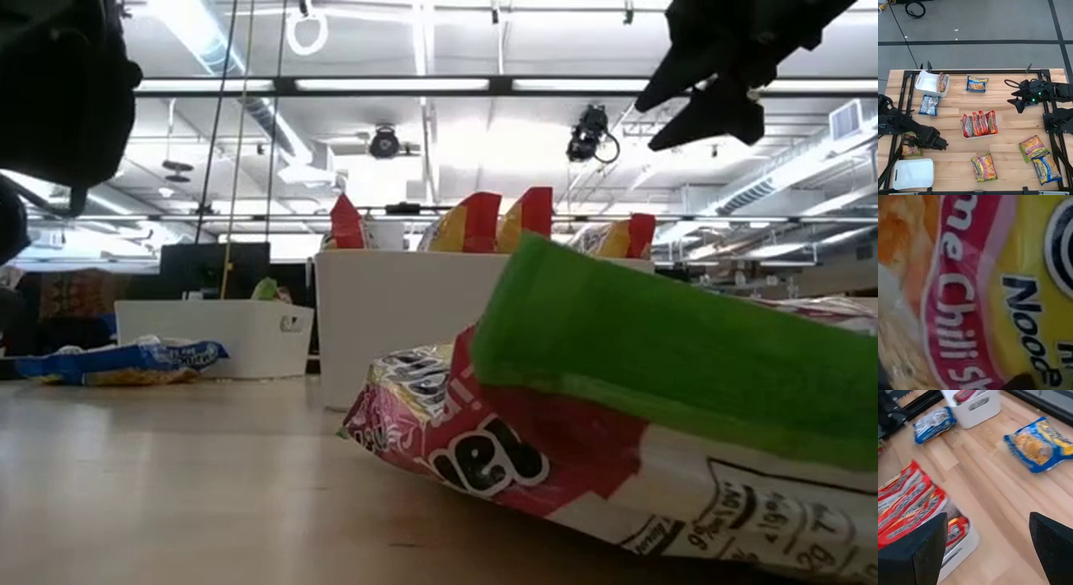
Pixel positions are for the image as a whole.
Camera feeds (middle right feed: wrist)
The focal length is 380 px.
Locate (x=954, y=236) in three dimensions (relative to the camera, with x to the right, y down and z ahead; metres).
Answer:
(-0.004, -0.013, 0.094)

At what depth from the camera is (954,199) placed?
0.303 ft

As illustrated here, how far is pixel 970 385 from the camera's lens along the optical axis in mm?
107

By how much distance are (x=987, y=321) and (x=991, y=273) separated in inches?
0.50

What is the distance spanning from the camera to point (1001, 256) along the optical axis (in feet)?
0.291

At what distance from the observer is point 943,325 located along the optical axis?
4.06 inches

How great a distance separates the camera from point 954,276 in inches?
3.83

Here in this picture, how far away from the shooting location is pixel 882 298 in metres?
0.116

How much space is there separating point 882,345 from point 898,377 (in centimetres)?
1.1

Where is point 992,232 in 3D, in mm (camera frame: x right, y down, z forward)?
(4, -13, 89)

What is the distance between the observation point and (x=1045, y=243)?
8.0 centimetres

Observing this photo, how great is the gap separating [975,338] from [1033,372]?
1.8 centimetres

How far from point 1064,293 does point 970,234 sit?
2.6 cm

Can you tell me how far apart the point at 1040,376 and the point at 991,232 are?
3.6 cm

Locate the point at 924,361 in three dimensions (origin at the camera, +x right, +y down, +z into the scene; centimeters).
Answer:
(-1.4, 2.0, 11.3)

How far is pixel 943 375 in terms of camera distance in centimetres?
11.0

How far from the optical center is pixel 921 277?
104 millimetres
